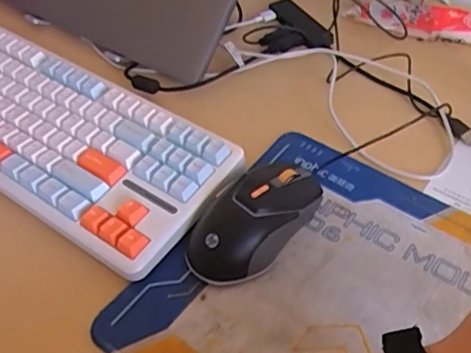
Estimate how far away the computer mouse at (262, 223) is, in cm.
42.4
